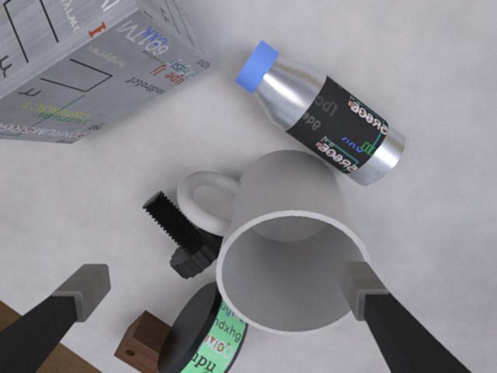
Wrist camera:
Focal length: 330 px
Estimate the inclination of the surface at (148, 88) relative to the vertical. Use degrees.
21°
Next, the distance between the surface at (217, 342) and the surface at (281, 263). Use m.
0.07 m
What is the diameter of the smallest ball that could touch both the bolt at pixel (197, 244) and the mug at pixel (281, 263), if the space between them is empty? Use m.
0.01 m
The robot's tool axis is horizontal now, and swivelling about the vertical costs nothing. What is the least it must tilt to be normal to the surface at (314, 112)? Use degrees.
86°
